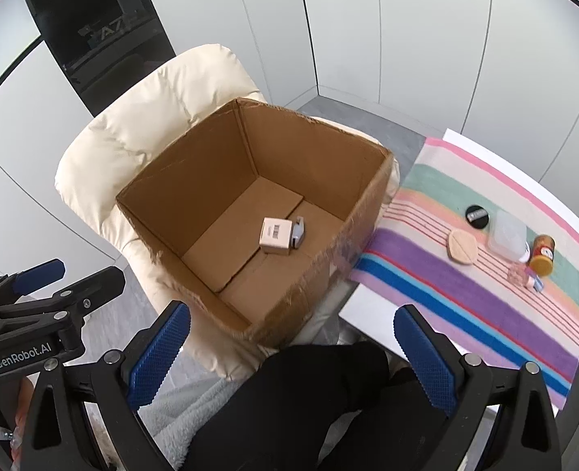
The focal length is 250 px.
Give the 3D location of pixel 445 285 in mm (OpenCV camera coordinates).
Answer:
(258, 83, 351)

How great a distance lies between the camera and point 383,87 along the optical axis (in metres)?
1.05

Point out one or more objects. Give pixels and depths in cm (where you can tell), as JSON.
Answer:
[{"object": "striped cloth", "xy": [472, 298], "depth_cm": 32.9}, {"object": "black round lid", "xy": [476, 216], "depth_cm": 37.8}, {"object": "orange jar", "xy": [543, 256]}, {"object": "clear plastic container", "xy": [507, 234]}]

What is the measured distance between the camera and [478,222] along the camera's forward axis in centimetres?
37.5

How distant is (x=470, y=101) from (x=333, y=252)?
1.08 metres

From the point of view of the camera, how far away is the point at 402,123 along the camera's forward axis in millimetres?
1155

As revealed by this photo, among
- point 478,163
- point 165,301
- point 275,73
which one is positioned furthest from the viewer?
point 275,73

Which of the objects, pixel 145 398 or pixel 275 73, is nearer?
pixel 145 398

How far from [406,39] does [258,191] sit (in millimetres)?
961

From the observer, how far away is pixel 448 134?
1.660ft

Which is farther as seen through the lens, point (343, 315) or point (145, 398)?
point (343, 315)

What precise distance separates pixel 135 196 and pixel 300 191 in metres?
0.32

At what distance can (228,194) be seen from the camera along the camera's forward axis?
0.53 meters

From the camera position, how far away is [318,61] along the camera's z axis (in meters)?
1.20

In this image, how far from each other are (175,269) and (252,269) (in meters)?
0.18

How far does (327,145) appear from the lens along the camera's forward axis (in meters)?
0.35

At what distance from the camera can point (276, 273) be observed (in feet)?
1.49

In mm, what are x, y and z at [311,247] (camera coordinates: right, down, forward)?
(42, 23, 469)
